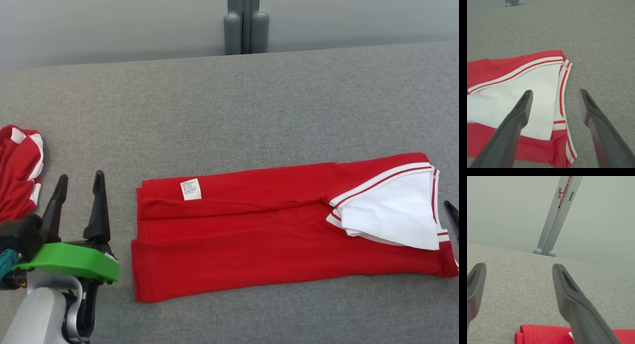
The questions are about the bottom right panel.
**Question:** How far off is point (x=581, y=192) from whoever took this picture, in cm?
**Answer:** 67.2cm

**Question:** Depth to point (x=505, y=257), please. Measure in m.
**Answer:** 0.364m

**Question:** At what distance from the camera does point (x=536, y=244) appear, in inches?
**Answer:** 29.4in

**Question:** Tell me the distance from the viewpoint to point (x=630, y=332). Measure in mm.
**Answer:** 284mm

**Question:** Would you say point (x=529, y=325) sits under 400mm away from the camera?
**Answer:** yes

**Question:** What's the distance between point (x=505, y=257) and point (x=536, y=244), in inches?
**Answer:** 15.4in

